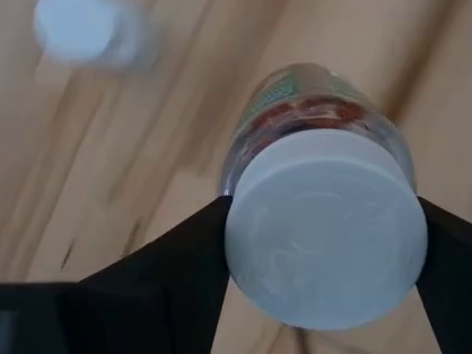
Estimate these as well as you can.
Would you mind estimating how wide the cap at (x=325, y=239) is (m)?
0.048 meters
